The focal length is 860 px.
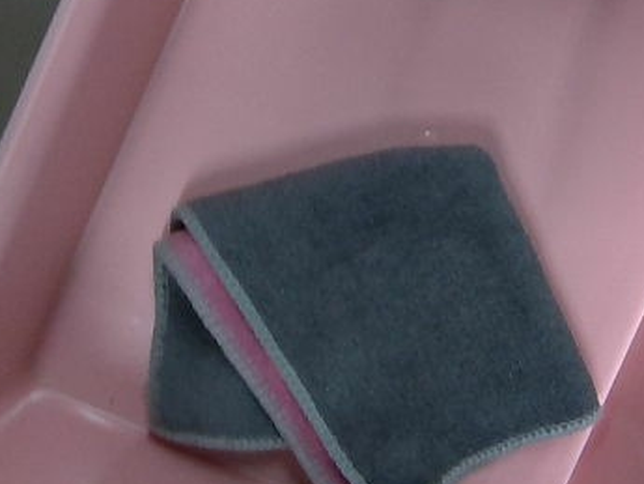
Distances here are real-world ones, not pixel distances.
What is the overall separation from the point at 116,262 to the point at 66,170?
2.49 inches

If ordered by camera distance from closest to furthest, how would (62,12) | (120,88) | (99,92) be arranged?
(62,12) → (99,92) → (120,88)

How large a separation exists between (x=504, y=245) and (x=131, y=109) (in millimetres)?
154

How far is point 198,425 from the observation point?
13.69 inches

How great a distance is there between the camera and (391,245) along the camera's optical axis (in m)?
0.333

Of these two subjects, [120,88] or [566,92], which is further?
[566,92]

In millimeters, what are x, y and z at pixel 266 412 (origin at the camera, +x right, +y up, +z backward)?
(-22, -66, -343)

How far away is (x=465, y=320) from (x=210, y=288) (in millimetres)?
100

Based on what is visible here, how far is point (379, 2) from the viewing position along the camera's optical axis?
1.105ft

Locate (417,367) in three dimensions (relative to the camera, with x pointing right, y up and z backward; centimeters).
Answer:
(3.7, -4.9, -34.0)

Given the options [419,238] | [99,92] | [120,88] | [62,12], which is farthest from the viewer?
[419,238]

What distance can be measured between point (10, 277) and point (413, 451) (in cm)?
16.4

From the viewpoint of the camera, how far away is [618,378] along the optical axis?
355mm

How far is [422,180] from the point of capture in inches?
12.96

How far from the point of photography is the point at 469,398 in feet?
1.129

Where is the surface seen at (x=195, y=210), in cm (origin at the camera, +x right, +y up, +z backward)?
(-4.8, 1.2, -33.2)

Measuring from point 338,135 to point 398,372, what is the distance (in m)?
0.096

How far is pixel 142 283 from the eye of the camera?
34.9 cm

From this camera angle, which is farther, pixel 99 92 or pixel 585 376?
pixel 585 376

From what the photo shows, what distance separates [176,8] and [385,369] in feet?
0.530

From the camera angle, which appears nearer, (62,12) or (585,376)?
(62,12)

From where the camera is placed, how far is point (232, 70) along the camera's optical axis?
0.340m

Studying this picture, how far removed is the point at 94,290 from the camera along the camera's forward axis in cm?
35.0
